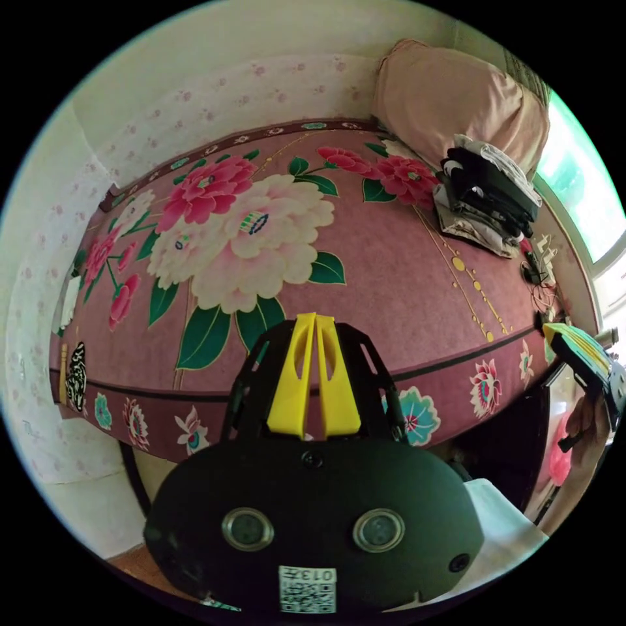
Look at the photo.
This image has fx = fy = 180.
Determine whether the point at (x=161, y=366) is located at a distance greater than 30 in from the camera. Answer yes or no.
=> No
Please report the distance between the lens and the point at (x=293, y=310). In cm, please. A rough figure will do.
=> 45 cm
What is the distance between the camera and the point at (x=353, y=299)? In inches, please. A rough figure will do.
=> 18 in
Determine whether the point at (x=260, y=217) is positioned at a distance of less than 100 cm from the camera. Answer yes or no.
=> Yes
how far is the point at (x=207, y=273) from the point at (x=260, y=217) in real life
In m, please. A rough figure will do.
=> 0.26 m
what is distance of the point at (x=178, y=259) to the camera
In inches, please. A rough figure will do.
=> 21 in
